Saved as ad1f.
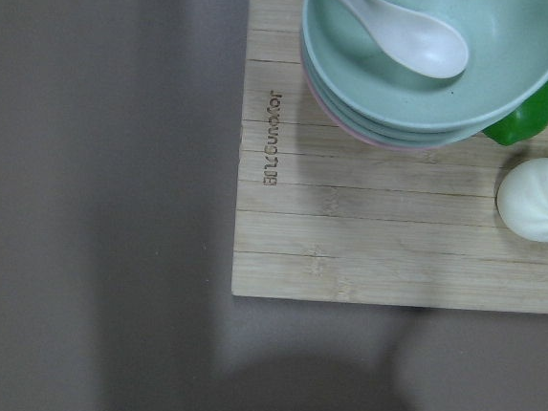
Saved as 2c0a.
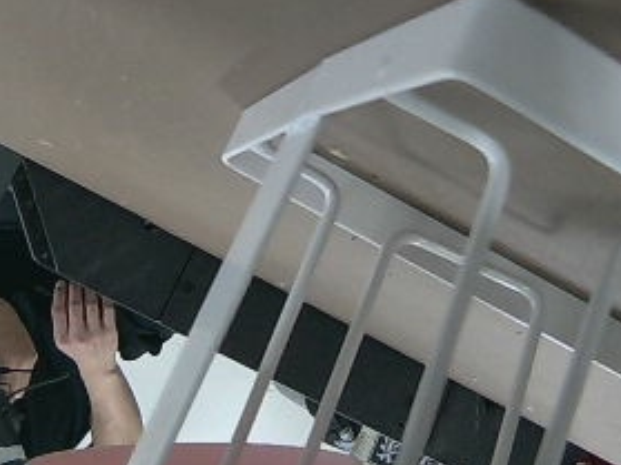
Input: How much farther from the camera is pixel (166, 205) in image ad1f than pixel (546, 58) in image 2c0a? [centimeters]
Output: 20
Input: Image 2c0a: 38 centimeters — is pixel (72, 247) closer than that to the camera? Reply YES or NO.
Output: NO
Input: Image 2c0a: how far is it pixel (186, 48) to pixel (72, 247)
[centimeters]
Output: 35
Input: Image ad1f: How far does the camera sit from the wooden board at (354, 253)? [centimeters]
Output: 34
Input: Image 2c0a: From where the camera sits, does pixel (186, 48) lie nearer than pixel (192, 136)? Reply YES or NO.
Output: YES
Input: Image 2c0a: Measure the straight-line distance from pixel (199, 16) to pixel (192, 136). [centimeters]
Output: 11
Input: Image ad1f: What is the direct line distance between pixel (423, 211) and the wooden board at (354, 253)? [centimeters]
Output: 6
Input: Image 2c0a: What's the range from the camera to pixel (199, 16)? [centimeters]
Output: 21
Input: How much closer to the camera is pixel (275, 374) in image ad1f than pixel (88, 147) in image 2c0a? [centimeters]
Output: 8
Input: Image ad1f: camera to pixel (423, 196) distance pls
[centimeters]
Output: 33
